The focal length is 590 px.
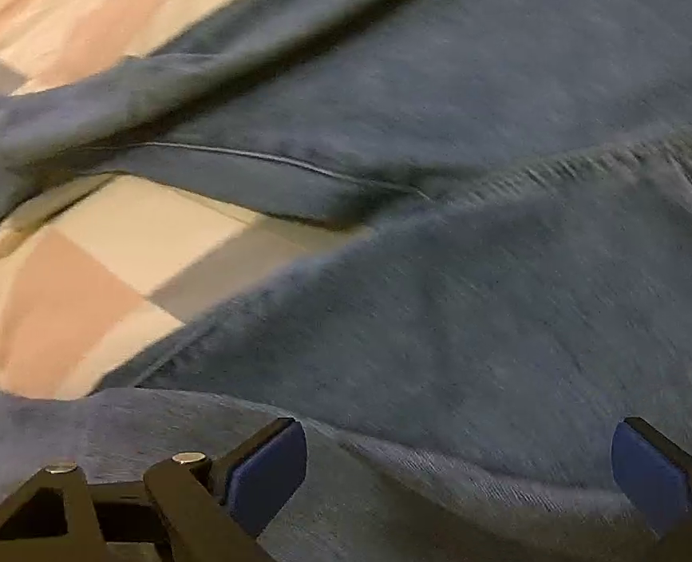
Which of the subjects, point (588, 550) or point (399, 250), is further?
point (399, 250)

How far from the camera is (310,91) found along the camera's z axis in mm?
314

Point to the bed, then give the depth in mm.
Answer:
(85, 17), 487 mm

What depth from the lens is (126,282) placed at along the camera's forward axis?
0.363 meters

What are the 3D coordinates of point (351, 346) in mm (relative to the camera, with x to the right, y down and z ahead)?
(2, 28, 254)

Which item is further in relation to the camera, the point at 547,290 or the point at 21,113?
the point at 21,113

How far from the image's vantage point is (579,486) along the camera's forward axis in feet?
0.667

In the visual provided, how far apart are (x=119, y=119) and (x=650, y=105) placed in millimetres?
313

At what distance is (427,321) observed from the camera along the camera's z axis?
0.239 m

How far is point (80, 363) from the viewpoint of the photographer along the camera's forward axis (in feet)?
1.208

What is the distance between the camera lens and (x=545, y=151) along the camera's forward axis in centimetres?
23.5

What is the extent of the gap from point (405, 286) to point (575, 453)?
0.097 metres

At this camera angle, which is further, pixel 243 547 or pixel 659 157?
pixel 659 157

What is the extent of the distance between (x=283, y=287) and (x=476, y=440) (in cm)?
11.5

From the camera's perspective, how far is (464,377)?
23.1 centimetres

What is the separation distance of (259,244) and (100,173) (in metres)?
0.165

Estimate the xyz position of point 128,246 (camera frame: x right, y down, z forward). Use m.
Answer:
(-0.144, -0.023, 0.372)

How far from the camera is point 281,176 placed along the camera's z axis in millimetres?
308
